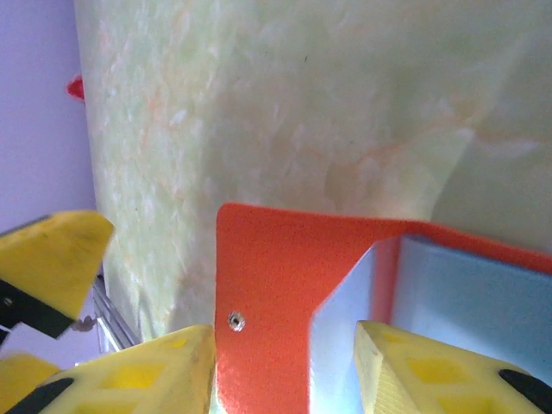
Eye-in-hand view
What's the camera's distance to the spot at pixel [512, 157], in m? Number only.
0.093
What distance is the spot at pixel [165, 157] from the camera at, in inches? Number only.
10.8
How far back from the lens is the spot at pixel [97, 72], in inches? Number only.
15.6
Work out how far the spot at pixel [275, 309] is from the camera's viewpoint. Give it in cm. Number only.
13.3
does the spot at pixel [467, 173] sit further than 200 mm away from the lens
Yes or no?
No
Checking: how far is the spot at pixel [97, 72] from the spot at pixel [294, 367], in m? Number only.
0.413
